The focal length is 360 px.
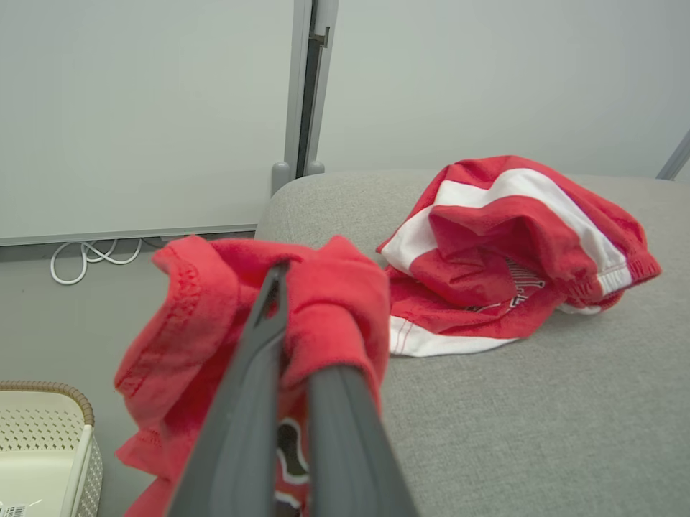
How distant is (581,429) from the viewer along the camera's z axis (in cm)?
23.3

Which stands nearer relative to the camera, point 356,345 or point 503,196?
point 356,345

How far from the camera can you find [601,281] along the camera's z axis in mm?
246

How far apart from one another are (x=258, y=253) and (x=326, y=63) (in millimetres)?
667

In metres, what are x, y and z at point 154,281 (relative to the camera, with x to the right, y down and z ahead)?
(-0.427, 0.053, 0.734)

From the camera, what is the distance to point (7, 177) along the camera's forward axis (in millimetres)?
575

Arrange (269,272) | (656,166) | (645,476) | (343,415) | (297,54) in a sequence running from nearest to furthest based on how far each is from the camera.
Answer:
(343,415) < (269,272) < (645,476) < (297,54) < (656,166)

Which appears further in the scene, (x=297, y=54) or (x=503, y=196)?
(x=297, y=54)

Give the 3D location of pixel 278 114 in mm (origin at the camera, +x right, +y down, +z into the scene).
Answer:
(-133, -288, 684)

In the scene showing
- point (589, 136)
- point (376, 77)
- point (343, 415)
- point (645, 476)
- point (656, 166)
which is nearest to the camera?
point (343, 415)

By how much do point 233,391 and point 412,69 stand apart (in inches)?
30.52

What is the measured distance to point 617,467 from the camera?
21.9 centimetres

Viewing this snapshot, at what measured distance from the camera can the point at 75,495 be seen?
0.296 meters

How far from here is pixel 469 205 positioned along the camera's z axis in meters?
0.262

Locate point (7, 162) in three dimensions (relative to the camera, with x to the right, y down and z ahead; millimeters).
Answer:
(-632, -182, 561)

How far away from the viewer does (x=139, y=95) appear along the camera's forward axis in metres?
0.577

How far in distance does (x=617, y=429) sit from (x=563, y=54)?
0.806 m

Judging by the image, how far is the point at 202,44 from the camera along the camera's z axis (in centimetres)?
56.4

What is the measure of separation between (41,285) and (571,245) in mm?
903

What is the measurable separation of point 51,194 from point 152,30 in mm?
385

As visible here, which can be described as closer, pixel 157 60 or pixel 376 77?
pixel 157 60

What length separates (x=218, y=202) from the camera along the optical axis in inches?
30.01

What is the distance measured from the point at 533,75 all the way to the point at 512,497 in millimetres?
843
